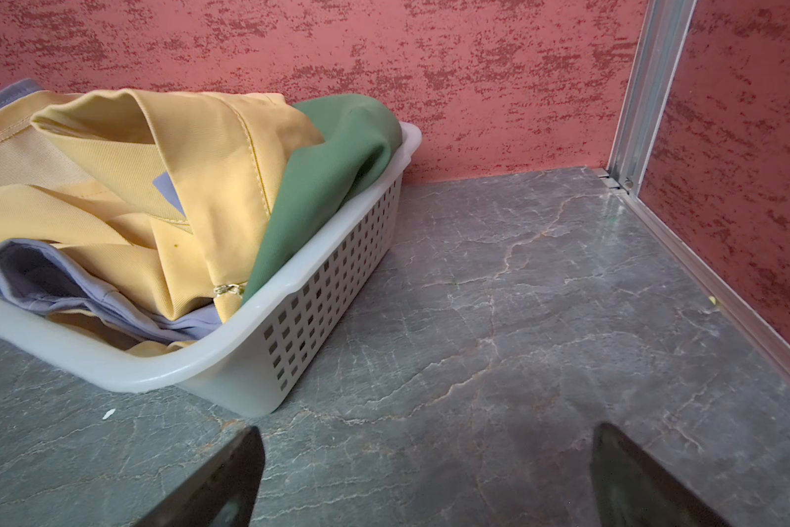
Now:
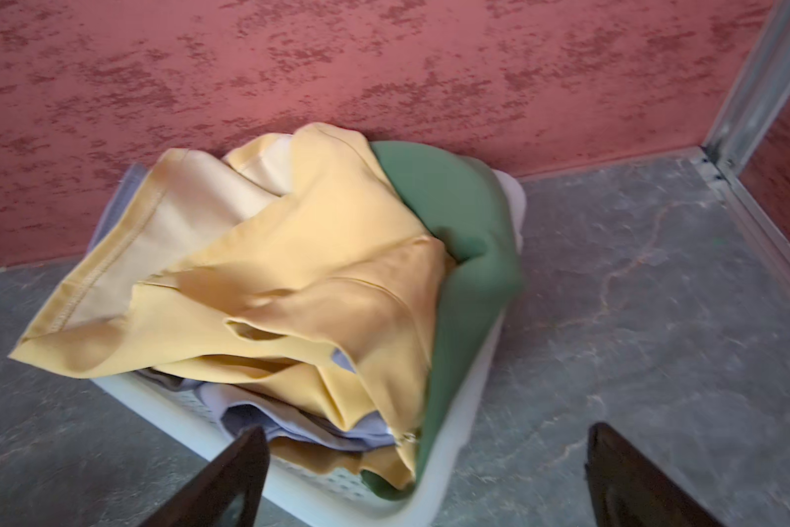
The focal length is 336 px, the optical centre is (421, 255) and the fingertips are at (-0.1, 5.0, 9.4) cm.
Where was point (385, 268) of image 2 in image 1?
[234, 98]
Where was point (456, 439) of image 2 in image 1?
[283, 285]
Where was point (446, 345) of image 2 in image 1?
[292, 187]
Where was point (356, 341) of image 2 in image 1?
[173, 126]
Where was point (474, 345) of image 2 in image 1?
[328, 199]
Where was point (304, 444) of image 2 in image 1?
[114, 330]
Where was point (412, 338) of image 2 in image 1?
[250, 165]
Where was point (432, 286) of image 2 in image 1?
[289, 140]
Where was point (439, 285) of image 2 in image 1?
[300, 145]
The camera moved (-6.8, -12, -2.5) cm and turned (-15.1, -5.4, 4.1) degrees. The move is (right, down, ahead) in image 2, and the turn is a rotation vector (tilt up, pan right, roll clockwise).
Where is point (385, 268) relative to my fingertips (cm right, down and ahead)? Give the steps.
In image 1: (234, 98)
Lens distortion: small
Without the rotation = (234, 98) rotated by (15.1, 5.4, -4.1) degrees = (231, 0)
Disparity in y = 0 − 268 = -268 px
Pixels from centre = 0 − 255 = -255 px
Depth = (focal length × move down − pixels from centre × move ahead) / disparity = (336 × (-12) − (-255) × (-2.5)) / (-268) = (-4032 − 637.5) / (-268) = -4669.5 / (-268) = 17.4 cm
Right of the camera = (x − centre x) × depth / focal length = (385 − 421) × 17.4 / 336 = -1.9 cm
Down from the camera = (y − centre y) × depth / focal length = (268 − 255) × 17.4 / 336 = 0.7 cm
Offset = (right, down, depth) − fingertips = (-1.9, 0.7, 17.4) − (-0.1, 5.0, 9.4) = (-1.8, -4.3, 8.0) cm
Between the fingers? no
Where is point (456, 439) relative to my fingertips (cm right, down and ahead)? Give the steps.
In image 1: (283, 285)
Lens distortion: small
Without the rotation = (283, 285) rotated by (15.1, 5.4, -4.1) degrees = (317, 205)
Disparity in y = 205 − 439 = -234 px
Pixels from centre = 205 − 255 = -50 px
Depth = (focal length × move down − pixels from centre × move ahead) / disparity = (336 × (-12) − (-50) × (-2.5)) / (-234) = (-4032 − 125) / (-234) = -4157 / (-234) = 17.8 cm
Right of the camera ≈ 1.8 cm
Down from the camera ≈ 9.1 cm
Offset = (right, down, depth) − fingertips = (1.8, 9.1, 17.8) − (-0.1, 5.0, 9.4) = (1.9, 4.1, 8.4) cm
Between the fingers? no
